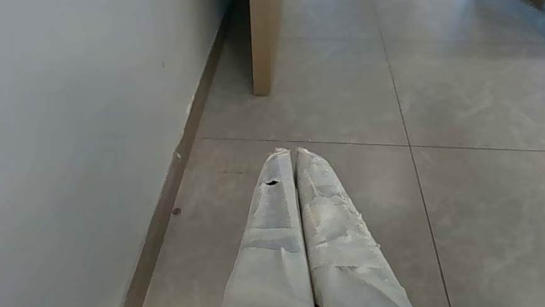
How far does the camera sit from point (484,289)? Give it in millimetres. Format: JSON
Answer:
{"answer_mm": 809}
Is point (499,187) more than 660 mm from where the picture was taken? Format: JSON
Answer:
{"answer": true}
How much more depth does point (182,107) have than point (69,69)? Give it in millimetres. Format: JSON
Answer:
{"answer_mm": 562}
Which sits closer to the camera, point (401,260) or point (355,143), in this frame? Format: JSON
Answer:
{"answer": "point (401,260)"}
